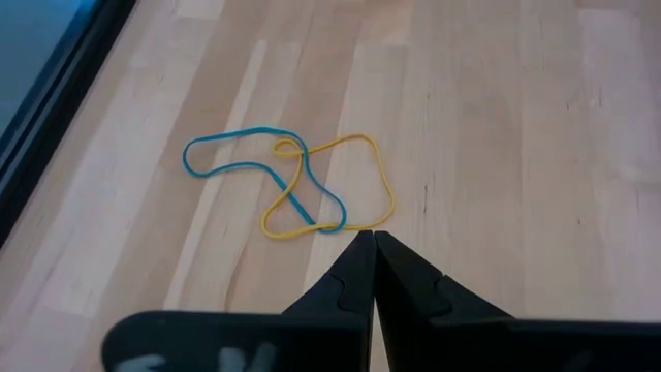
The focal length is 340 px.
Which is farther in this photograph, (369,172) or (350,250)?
(369,172)

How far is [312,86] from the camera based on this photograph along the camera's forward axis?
28.8 centimetres

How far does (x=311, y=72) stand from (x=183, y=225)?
0.17m

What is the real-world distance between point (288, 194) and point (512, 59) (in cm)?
21.9

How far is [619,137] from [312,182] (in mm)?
229

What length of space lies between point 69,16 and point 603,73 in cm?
50.5

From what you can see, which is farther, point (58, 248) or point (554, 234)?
point (58, 248)

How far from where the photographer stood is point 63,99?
0.965 ft

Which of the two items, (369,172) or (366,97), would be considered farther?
(366,97)

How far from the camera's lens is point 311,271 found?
22.9 cm

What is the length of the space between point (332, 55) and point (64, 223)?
0.26 metres

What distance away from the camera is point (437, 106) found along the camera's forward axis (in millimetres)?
269

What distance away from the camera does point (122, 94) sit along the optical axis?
0.30 metres

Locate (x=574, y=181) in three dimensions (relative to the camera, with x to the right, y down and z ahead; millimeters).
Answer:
(171, -6, 235)

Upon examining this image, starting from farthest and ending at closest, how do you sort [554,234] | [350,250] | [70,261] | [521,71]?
[521,71] > [70,261] > [554,234] > [350,250]

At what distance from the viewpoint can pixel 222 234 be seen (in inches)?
9.65

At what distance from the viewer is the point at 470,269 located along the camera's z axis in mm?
220

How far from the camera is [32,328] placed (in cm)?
23.2

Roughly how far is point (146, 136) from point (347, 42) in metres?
0.20

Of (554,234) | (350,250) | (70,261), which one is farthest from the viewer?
(70,261)

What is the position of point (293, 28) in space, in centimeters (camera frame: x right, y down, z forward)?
(-3.8, -15.3, 31.6)

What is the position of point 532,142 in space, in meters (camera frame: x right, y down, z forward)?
(0.149, -0.036, 0.249)

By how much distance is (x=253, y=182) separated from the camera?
0.26 metres
